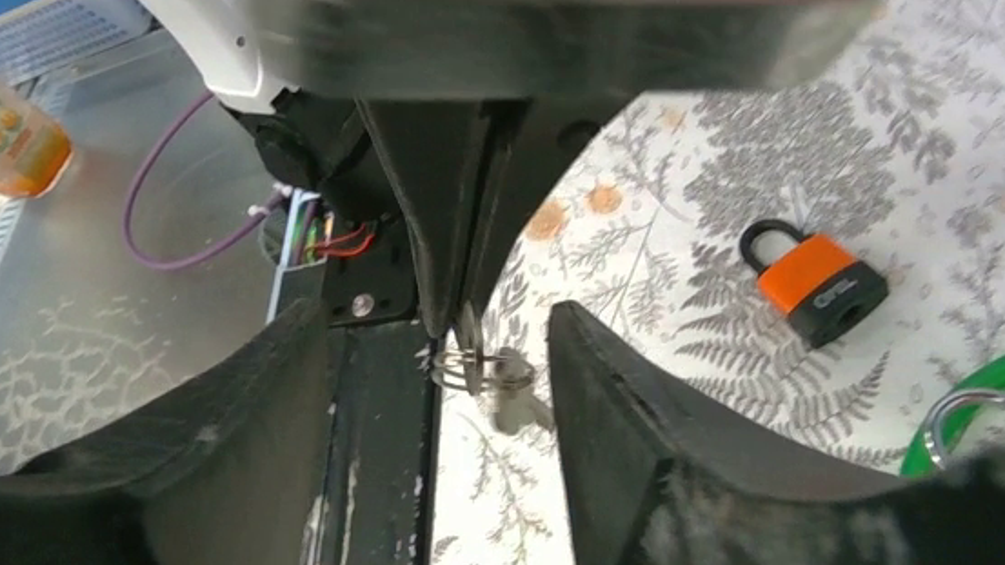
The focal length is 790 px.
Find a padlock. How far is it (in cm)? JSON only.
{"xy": [822, 286], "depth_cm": 36.8}
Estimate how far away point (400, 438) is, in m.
0.450
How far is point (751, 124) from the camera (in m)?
0.459
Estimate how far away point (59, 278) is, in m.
0.678
